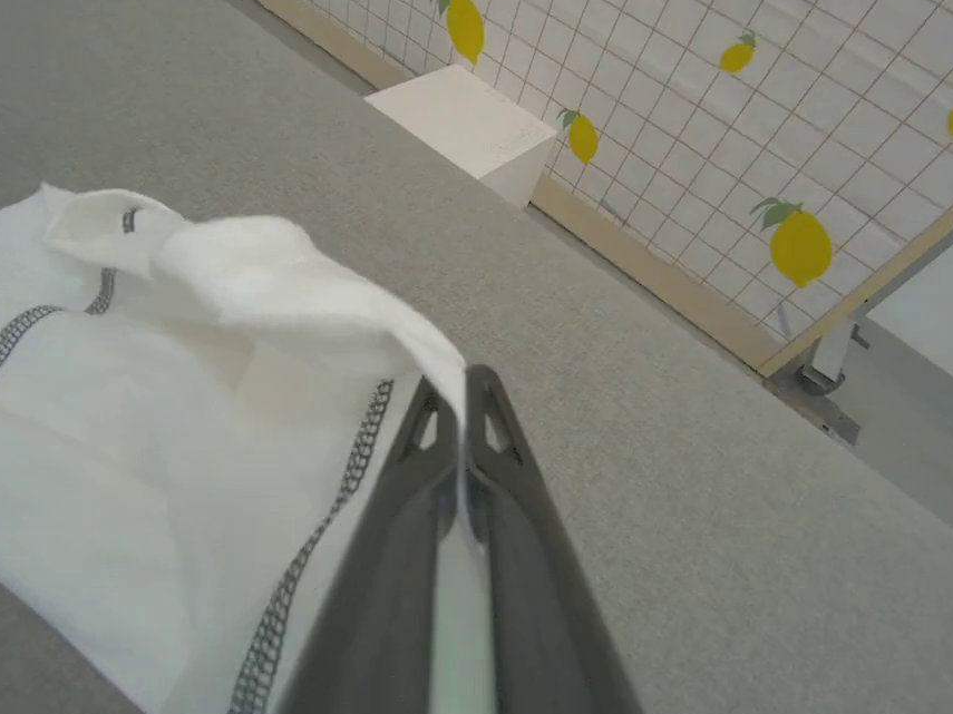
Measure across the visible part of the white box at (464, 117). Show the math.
True span ≈ 24.6 cm
Edge pixels: (411, 80), (540, 172)
Span in pixels = √((540 - 411)² + (172 - 80)²) = 158 px
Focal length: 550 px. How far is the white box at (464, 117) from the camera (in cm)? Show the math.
Depth = focal length × true span / span in pixels = 550 × 24.6 / 158 = 85.6 cm
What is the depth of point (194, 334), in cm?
22.5
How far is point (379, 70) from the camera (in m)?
1.04
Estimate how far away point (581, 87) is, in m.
0.79
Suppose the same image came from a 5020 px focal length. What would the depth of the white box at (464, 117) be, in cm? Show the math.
Depth = focal length × true span / span in pixels = 5020 × 24.6 / 158 = 781.6 cm
